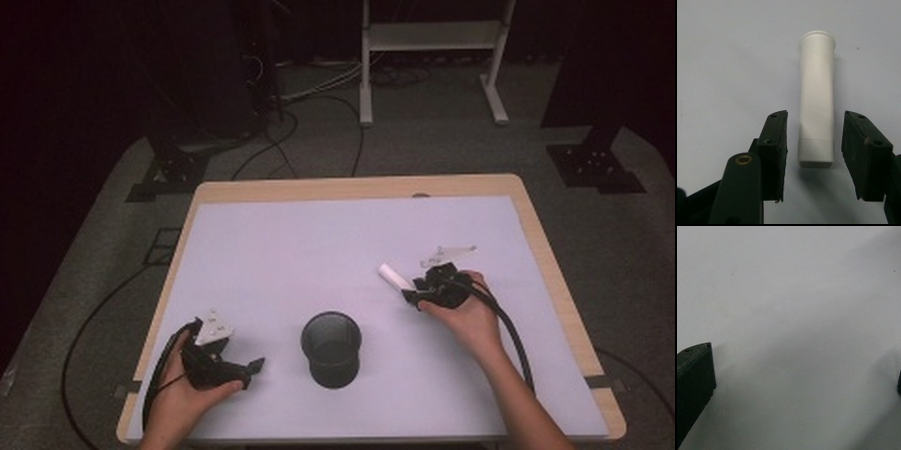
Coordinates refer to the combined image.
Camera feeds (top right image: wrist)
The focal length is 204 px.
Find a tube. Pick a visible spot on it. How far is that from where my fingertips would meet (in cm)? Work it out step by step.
Where the fingertips would meet: pixel (811, 123), depth: about 11.2 cm
Tube: pixel (815, 98), depth: about 9.9 cm
Forward = object depth - fingertip depth = 9.9 - 11.2 = -1.3 cm
Right of the fingertips: about 0.1 cm
Down from the fingertips: about -1.3 cm
Distance = sqrt(forward^2 + right^2 + down^2) = sqrt((-1.3)^2 + 0.1^2 + (-1.3)^2) = 1.8 cm
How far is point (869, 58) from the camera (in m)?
0.161
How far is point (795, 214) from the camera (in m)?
0.112
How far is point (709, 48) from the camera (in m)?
0.175
